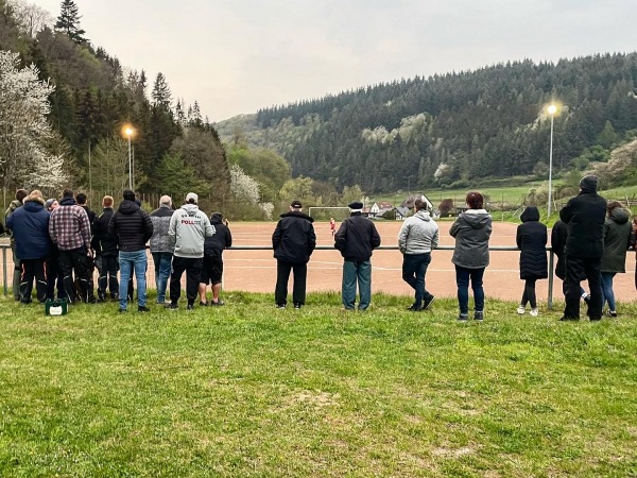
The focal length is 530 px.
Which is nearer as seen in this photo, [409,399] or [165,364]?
[409,399]

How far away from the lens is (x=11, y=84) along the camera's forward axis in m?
38.4

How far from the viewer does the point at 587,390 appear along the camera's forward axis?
4848mm

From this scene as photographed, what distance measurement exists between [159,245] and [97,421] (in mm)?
5284

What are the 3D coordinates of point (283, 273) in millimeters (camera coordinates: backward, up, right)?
(-8930, -586, -586)

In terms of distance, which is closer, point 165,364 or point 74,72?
point 165,364

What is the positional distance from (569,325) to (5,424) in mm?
6638

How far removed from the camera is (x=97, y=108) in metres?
63.2

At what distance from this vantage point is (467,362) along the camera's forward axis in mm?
5664

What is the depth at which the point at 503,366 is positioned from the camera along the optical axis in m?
5.52

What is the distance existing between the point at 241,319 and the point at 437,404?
3809 millimetres

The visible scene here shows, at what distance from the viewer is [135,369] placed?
5.31 metres

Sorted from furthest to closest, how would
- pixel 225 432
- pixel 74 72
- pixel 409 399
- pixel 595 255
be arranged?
pixel 74 72, pixel 595 255, pixel 409 399, pixel 225 432

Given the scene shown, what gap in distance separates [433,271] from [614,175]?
74947 mm

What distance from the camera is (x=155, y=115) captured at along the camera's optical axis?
72.9m

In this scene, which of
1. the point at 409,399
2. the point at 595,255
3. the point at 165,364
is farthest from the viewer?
the point at 595,255

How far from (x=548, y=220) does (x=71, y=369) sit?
45726mm

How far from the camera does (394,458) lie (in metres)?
3.49

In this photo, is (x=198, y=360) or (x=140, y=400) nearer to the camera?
(x=140, y=400)

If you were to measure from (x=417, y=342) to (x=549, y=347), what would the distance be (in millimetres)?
1523

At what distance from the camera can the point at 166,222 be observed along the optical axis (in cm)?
905

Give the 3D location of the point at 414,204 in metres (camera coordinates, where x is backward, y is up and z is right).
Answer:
(-8.70, 0.57, 1.59)

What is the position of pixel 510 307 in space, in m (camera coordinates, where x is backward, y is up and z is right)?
(-9.58, -1.25, 3.49)
